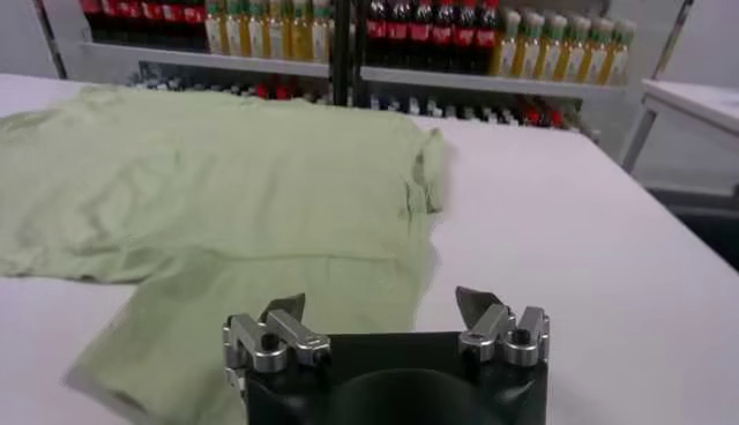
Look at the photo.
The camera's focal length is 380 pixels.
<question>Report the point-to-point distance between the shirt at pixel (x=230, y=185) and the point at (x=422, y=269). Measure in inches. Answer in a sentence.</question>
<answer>The actual distance between the shirt at pixel (x=230, y=185) and the point at (x=422, y=269) is close to 8.8 inches.</answer>
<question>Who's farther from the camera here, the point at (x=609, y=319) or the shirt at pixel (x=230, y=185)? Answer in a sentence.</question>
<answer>For the point at (x=609, y=319) versus the shirt at pixel (x=230, y=185), the deeper object is the shirt at pixel (x=230, y=185).</answer>
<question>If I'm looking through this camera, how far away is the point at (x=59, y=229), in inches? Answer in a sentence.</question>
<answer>The point at (x=59, y=229) is at a depth of 12.6 inches.</answer>
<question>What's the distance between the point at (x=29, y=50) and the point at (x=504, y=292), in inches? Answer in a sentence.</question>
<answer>A straight line from the point at (x=29, y=50) to the point at (x=504, y=292) would be 109.1 inches long.</answer>
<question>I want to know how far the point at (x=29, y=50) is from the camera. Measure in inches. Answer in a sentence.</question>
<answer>The point at (x=29, y=50) is at a depth of 80.0 inches.</answer>
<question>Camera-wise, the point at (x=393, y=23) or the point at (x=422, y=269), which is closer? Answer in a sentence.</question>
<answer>Checking the point at (x=393, y=23) against the point at (x=422, y=269), the one with less depth is the point at (x=422, y=269).</answer>
